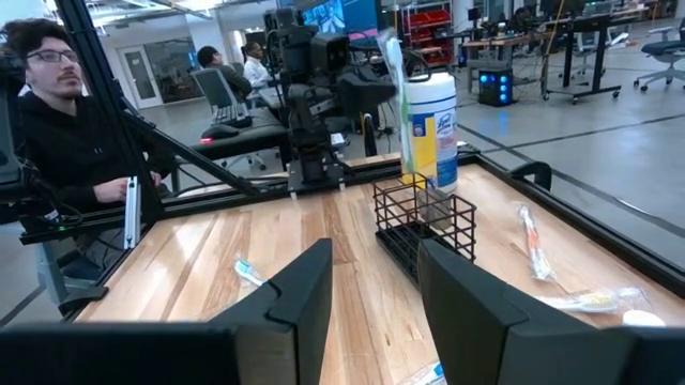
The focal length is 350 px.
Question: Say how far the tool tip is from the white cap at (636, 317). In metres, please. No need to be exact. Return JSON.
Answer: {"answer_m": 0.38}

